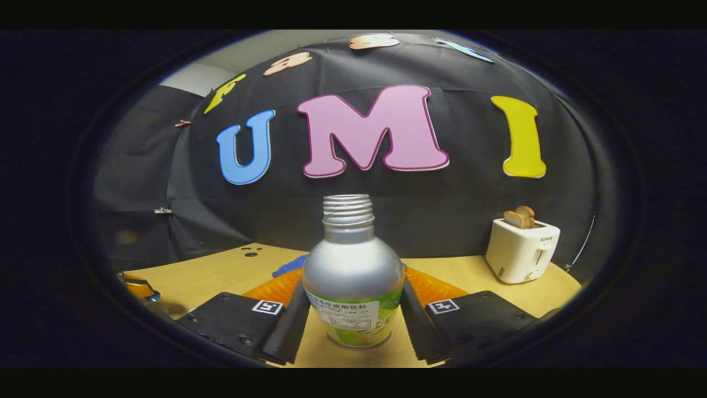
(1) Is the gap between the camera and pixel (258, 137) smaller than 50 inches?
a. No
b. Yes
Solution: b
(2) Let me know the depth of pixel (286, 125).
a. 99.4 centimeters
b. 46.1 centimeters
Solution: b
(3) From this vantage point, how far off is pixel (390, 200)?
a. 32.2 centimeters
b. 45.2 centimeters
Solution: b
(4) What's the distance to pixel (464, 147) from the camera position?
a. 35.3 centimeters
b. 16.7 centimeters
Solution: a
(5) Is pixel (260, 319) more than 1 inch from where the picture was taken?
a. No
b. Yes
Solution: b
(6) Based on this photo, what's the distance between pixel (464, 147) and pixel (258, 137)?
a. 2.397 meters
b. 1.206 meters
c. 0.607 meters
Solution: c
